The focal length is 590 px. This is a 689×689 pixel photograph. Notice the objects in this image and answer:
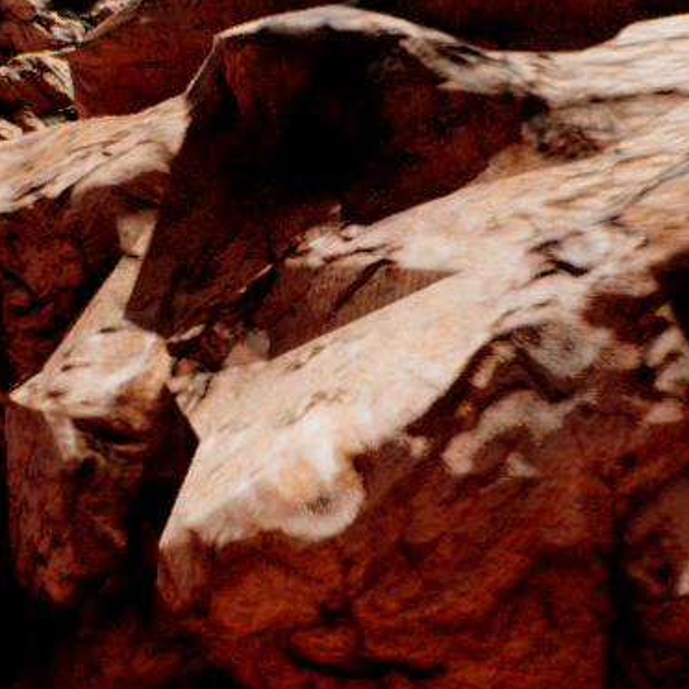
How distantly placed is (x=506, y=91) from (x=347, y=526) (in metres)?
9.42

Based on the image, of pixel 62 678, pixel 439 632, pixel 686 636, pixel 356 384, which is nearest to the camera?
pixel 686 636

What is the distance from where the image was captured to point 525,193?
33.1ft

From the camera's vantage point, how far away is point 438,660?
22.4 feet

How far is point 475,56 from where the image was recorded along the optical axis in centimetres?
1256

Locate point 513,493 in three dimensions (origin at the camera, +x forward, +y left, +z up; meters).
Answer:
(6.21, -1.74, -1.50)

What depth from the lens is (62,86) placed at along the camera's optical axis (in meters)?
59.4

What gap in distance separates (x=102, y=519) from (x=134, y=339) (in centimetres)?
335

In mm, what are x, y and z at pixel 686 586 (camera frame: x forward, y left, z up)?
(5750, -3206, -2240)

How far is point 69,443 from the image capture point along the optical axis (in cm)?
1039

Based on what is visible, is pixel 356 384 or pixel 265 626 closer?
pixel 265 626

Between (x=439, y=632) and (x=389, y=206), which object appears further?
(x=389, y=206)

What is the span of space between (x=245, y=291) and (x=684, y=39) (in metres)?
10.8

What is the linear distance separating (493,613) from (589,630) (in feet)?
3.17

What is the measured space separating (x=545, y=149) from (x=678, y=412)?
20.3ft

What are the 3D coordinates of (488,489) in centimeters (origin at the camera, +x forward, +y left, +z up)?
(617, -146, -145)

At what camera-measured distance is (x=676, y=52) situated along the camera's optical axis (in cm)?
1169

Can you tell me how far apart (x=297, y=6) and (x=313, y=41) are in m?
6.55

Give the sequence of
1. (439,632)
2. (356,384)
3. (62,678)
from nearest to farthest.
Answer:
(439,632)
(356,384)
(62,678)

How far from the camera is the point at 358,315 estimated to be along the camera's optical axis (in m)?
10.1

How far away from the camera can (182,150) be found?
50.2ft

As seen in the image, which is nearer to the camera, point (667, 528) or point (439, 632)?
point (667, 528)

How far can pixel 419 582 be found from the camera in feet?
21.1
